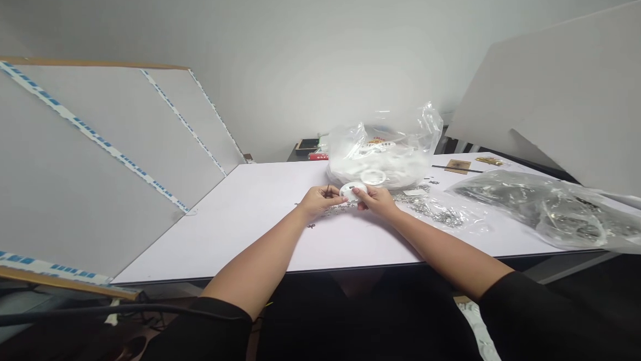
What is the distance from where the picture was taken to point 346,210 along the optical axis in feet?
1.556

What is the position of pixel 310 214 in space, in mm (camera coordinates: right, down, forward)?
(-20, 98, 382)

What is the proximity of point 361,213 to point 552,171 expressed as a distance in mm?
844

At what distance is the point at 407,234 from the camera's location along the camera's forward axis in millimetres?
329

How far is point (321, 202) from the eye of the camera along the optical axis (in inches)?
14.82

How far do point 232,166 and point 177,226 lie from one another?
39.6 centimetres

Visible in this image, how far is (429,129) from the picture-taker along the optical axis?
1.170 feet

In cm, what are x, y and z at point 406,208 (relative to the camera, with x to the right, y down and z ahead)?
(23.5, 10.3, 44.8)

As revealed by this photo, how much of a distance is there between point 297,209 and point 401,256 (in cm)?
24.8

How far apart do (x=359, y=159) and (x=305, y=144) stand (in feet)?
3.322

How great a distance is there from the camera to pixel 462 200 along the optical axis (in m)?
0.460

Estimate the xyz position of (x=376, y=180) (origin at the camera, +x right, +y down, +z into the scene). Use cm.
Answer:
(15.5, -0.1, 46.1)

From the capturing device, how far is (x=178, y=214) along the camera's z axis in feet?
1.732

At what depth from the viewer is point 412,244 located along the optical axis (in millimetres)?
323

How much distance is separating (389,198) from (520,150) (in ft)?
2.799

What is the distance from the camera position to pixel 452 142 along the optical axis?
1.440 m

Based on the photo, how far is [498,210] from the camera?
0.405 meters
